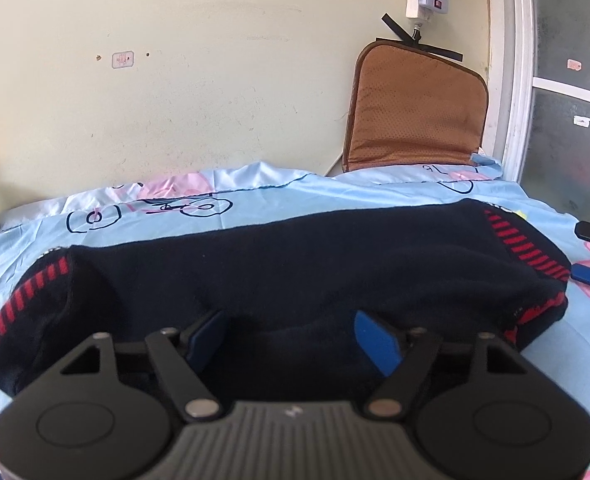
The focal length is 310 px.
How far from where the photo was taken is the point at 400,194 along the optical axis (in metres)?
0.392

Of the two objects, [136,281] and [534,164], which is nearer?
[136,281]

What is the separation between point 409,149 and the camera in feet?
1.750

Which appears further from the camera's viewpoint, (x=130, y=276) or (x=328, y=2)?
(x=328, y=2)

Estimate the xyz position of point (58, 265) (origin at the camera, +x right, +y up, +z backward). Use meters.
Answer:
(-0.139, -0.014, -0.143)

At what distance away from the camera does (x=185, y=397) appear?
0.202ft

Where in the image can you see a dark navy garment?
(286, 265)

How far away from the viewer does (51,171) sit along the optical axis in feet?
1.188

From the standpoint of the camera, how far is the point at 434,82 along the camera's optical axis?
1.595ft

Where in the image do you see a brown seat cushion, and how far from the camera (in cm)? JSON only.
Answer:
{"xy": [415, 112], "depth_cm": 49.9}

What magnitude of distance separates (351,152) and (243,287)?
40.0 centimetres

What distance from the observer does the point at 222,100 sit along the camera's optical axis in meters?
0.418

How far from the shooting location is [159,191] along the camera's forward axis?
41.1 cm

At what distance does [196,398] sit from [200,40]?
0.455 m

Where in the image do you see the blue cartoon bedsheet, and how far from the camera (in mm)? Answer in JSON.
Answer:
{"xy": [244, 203], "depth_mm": 385}

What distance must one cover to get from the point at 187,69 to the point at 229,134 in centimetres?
12.2

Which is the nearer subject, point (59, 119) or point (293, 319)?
point (293, 319)

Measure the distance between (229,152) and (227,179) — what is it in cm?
4.6

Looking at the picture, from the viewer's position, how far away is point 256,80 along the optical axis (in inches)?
16.48

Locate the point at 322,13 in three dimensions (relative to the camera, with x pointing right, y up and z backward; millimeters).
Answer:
(44, 358, -394)

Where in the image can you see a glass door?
[573,95]
